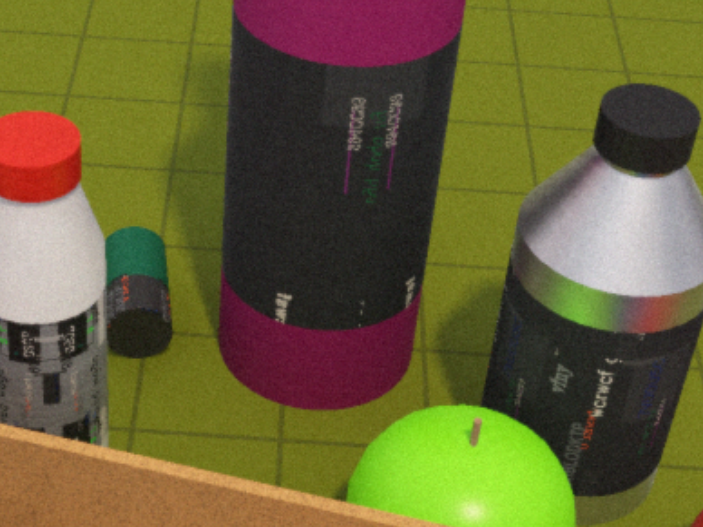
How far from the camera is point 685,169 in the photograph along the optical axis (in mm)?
489

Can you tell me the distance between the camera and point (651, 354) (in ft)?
1.639

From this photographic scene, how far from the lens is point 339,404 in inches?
22.87

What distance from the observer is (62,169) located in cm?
46.0

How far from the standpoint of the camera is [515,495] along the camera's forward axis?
18.54 inches

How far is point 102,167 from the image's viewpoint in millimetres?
688

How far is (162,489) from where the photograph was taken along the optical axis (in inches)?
17.83

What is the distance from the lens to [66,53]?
75.9cm
